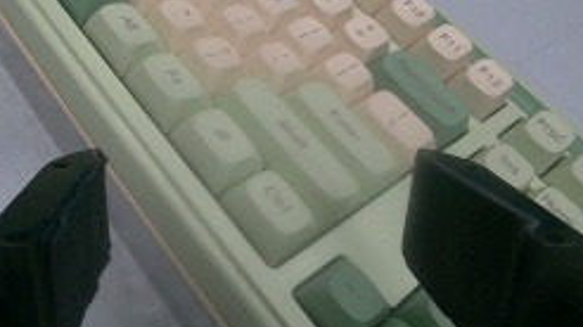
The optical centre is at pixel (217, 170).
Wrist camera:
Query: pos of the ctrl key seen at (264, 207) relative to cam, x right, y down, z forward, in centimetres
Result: 1.2, 0.9, 13.2
